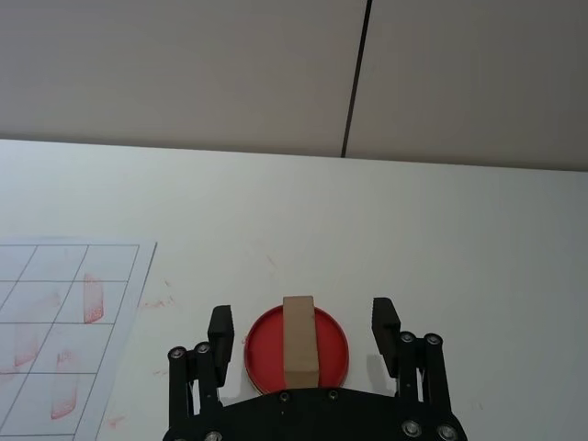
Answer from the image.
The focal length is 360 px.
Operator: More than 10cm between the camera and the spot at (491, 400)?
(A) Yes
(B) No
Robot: (A) Yes
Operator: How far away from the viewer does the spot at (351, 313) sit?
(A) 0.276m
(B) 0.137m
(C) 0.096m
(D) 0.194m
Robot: (A) 0.276m
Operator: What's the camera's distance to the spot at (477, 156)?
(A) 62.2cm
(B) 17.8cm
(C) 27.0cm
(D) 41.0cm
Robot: (D) 41.0cm
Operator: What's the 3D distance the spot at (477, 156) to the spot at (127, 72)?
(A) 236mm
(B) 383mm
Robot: (B) 383mm
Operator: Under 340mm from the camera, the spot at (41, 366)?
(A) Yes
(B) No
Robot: (A) Yes
